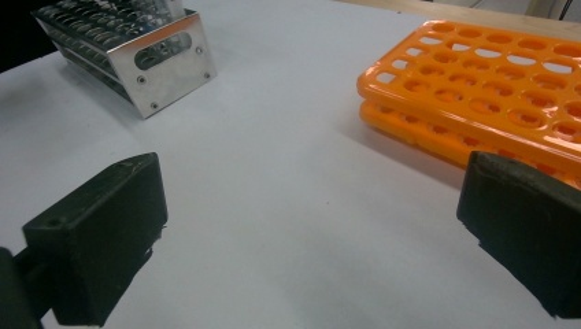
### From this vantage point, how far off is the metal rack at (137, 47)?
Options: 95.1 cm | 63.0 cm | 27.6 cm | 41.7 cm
27.6 cm

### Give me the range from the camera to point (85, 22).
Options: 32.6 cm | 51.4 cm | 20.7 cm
32.6 cm

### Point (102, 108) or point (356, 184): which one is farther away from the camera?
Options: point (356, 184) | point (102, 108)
point (102, 108)

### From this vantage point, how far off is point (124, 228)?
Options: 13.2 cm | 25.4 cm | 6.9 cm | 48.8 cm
6.9 cm

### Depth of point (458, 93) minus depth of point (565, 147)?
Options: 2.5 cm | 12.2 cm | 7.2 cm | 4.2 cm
4.2 cm

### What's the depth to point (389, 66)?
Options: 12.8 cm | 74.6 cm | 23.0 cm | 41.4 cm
23.0 cm

